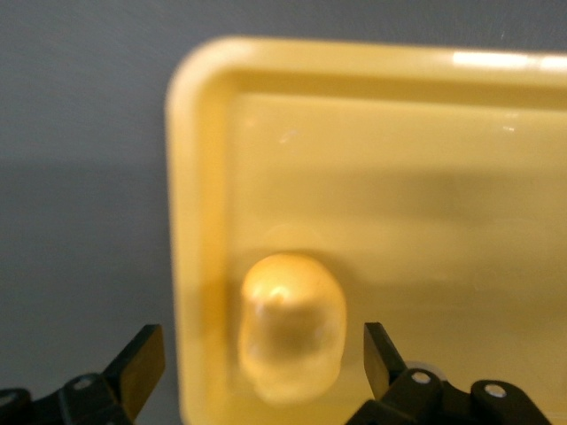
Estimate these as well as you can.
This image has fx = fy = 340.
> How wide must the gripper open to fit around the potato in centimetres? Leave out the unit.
6.1
